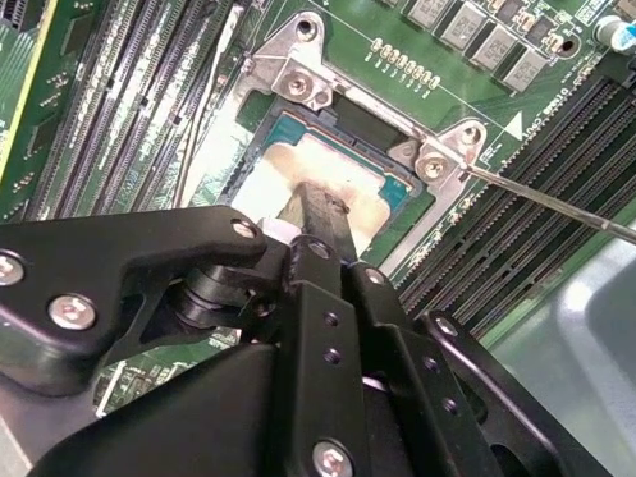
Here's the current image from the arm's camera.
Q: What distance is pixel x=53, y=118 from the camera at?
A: 134 millimetres.
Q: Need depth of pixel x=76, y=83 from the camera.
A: 138 millimetres.
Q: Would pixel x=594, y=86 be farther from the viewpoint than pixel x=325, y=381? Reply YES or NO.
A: YES.
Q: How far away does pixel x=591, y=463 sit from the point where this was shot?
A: 97 millimetres.
